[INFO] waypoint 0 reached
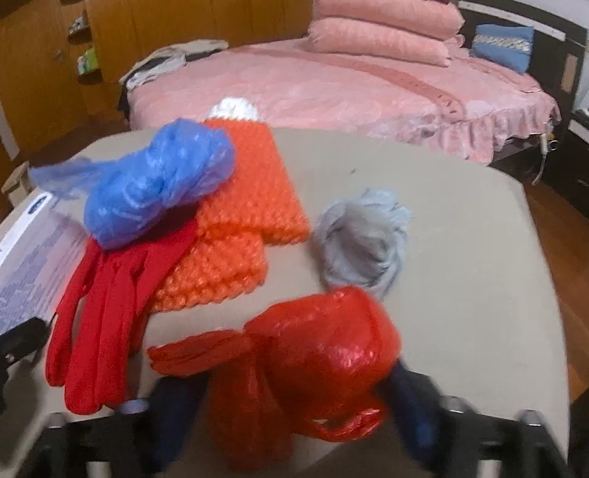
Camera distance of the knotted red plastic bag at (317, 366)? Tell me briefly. I'd estimate 0.079 metres.
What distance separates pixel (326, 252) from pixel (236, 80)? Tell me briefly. Straight line: 0.742 metres.
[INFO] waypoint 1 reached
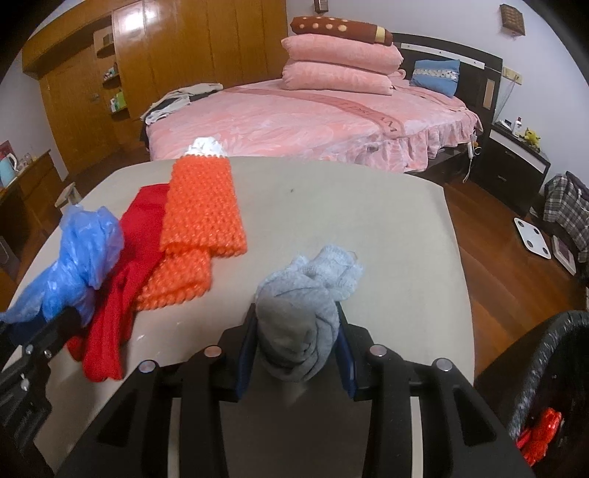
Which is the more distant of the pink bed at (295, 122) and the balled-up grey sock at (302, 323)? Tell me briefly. I'd go with the pink bed.
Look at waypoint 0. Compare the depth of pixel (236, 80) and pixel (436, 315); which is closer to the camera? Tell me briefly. Pixel (436, 315), it seems.
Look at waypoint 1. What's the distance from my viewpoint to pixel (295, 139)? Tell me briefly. Roughly 0.478 metres.
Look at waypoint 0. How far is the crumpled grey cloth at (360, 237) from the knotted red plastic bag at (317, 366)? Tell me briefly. Looks like 0.056 metres.
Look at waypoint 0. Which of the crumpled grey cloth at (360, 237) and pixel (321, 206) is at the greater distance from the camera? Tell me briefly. Farther: pixel (321, 206)
